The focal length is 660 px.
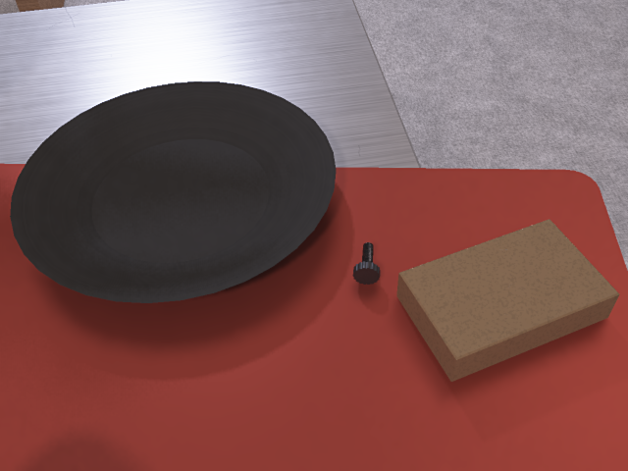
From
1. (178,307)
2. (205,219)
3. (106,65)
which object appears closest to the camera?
(178,307)

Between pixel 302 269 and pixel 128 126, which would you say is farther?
pixel 128 126

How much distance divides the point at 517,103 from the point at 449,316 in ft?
5.28

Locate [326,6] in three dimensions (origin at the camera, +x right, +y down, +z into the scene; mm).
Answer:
(10, -196, 565)

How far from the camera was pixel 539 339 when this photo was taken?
0.32 m

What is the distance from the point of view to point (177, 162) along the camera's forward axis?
0.43 m

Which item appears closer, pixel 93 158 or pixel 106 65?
pixel 93 158

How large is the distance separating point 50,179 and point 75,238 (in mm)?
51

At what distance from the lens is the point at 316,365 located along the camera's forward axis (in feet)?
1.07

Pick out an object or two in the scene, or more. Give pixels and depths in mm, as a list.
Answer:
- bolt (366,268): 348 mm
- box (503,297): 323 mm

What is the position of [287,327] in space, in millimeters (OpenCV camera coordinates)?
(-14, 47, 341)

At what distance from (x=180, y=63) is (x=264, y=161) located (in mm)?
146

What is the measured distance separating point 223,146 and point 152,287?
0.13 meters

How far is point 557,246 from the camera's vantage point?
13.54 inches

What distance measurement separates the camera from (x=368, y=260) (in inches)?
14.05

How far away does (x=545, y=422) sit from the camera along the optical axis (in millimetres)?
301

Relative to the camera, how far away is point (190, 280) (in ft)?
1.14

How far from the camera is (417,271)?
33.6 cm
